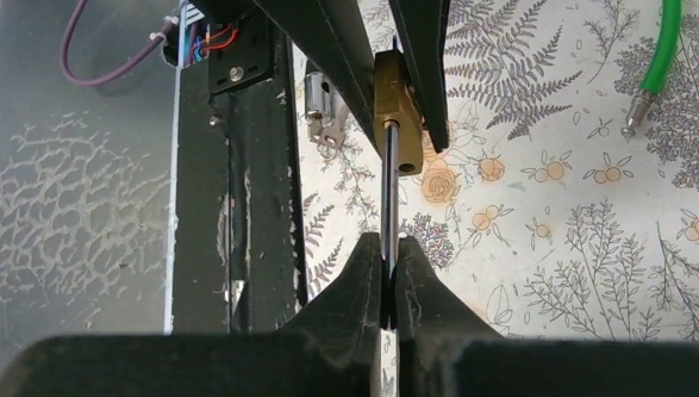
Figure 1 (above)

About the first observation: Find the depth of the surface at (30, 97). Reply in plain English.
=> Roughly 25.8 inches.
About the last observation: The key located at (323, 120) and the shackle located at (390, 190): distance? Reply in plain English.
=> Close to 11.9 inches.
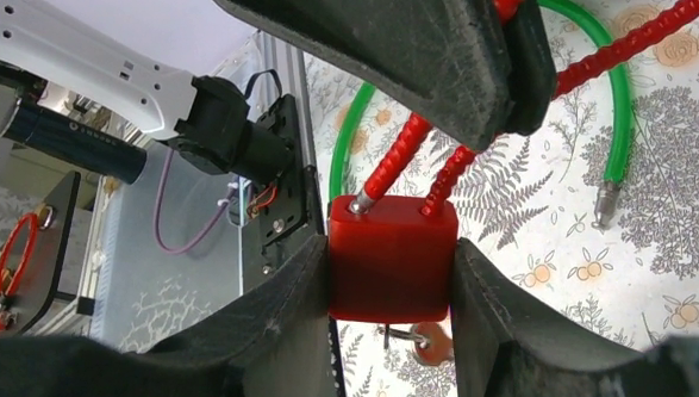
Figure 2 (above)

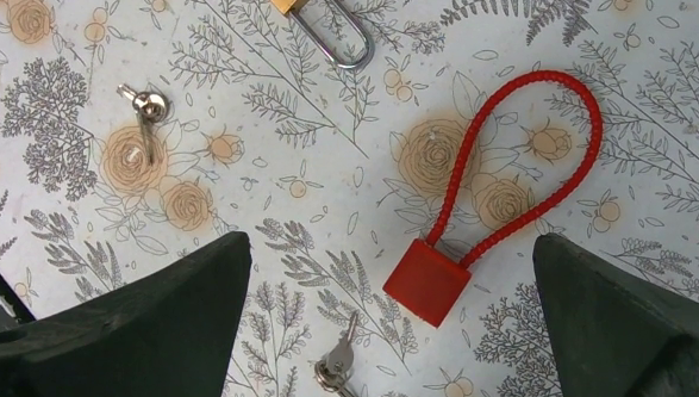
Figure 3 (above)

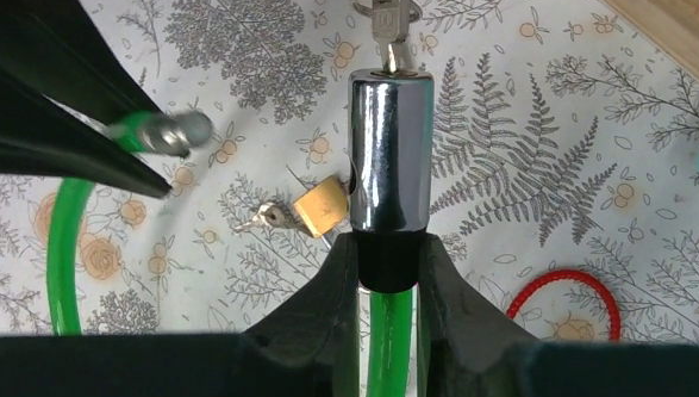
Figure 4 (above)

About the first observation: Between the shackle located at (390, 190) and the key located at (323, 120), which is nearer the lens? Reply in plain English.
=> The shackle is in front.
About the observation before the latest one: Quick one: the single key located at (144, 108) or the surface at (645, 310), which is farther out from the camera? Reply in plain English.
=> The single key located at (144, 108) sits farther back.
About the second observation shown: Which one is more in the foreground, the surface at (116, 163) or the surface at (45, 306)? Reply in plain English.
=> That would be the surface at (116, 163).
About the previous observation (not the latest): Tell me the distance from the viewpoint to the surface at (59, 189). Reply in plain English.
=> Depth: 12.2 inches.
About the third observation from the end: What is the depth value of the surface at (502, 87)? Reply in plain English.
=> It's about 3.0 inches away.
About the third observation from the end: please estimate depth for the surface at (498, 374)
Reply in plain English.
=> 2.9 inches or so.
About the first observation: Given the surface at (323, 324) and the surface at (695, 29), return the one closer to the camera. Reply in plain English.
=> The surface at (323, 324), it seems.
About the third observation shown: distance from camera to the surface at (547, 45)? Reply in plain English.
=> I'd say 9.8 inches.
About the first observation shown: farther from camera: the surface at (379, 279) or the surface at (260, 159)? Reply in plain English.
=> The surface at (260, 159) is the more distant one.
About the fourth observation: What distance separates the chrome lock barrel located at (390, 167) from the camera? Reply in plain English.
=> 5.1 inches, roughly.
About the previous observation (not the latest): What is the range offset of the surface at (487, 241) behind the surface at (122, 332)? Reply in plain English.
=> That's about 6.6 inches.
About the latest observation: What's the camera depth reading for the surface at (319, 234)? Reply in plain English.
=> Estimated at 12.1 inches.
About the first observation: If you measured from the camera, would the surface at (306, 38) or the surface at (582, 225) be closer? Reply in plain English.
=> Going with the surface at (306, 38).
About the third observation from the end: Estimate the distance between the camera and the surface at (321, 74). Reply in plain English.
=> It's about 25.4 inches away.
